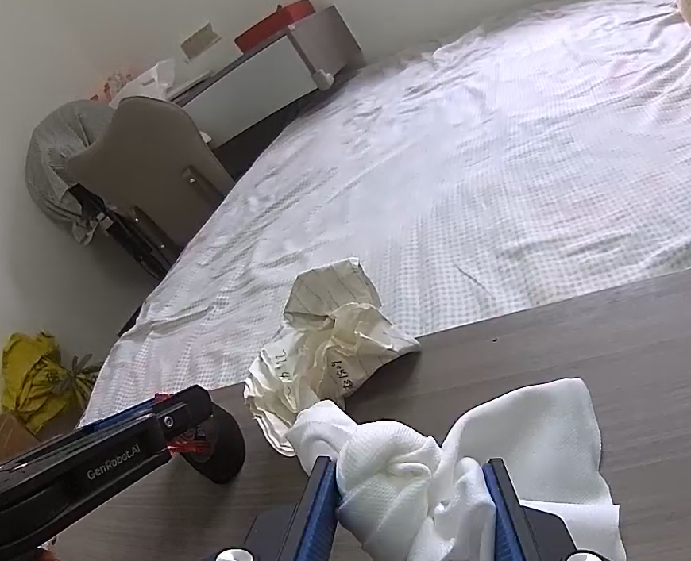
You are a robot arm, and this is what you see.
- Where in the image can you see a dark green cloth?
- This image doesn't seem to have a dark green cloth in it.
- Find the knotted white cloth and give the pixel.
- x=410, y=485
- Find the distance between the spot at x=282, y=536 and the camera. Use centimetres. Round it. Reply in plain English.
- About 8 centimetres.
